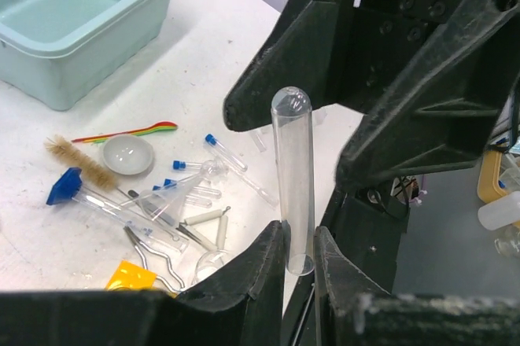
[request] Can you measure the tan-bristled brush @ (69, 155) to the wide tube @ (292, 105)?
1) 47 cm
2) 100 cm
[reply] 1
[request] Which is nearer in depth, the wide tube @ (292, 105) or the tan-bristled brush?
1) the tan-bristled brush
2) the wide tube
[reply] 2
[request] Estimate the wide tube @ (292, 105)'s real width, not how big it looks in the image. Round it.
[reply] 1 cm
